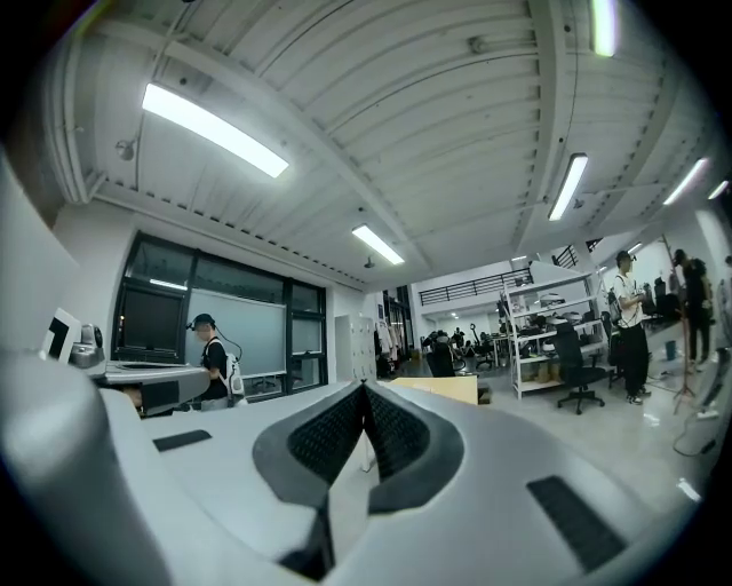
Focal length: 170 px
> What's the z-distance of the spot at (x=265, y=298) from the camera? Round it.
2.8 m
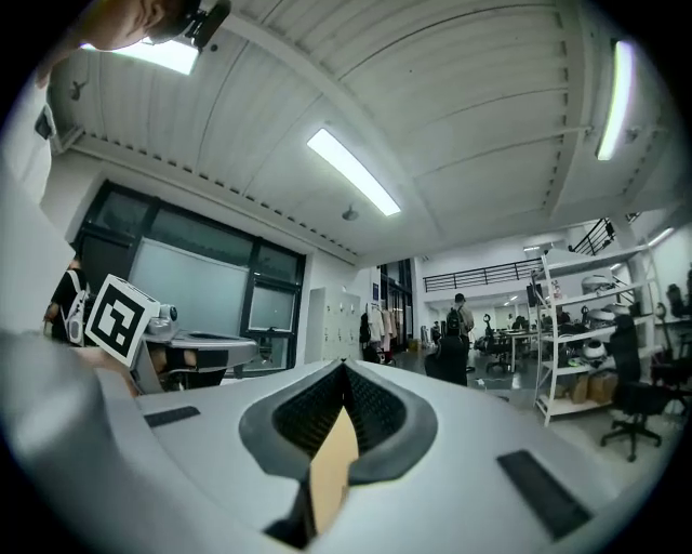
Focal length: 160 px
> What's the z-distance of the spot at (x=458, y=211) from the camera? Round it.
2.0 m
